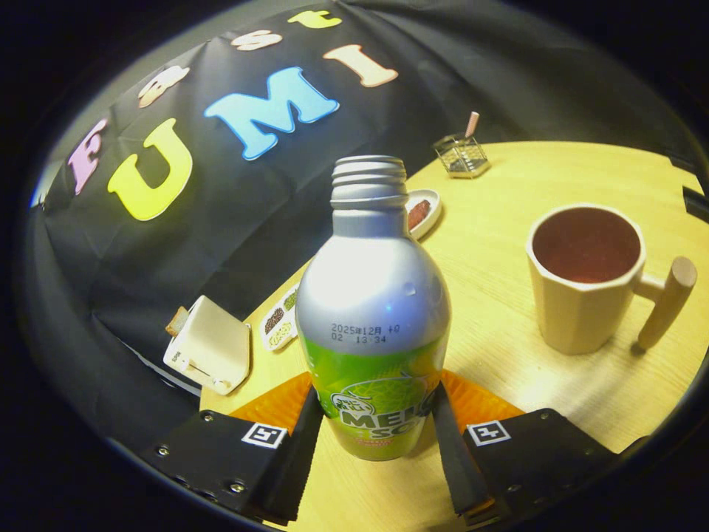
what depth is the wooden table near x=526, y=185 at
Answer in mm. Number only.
348
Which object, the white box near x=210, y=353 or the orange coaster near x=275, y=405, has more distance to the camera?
white box
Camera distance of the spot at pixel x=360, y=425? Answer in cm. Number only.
9.4
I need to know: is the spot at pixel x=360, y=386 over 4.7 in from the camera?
no
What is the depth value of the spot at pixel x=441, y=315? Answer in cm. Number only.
8.3
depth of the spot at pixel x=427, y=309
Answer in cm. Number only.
7.9
